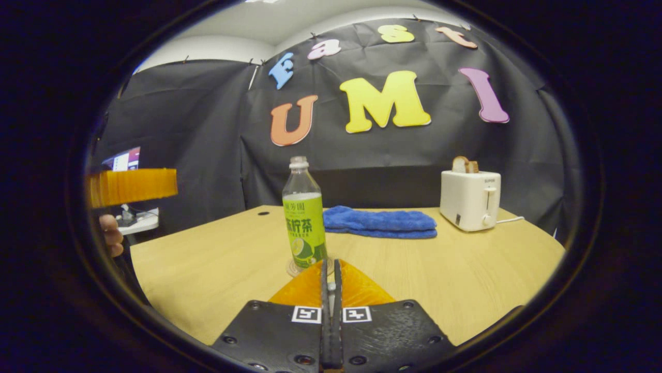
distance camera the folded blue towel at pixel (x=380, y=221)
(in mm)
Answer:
Roughly 404 millimeters from the viewpoint.
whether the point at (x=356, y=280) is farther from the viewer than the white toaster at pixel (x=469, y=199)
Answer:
nope
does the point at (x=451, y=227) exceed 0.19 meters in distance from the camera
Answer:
yep
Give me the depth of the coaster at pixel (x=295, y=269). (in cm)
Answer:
Close to 25.5 centimeters.
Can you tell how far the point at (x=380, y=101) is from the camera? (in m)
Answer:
0.567 meters or so.
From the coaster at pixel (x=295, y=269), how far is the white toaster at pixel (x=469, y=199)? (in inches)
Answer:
Best guess: 16.1 inches.
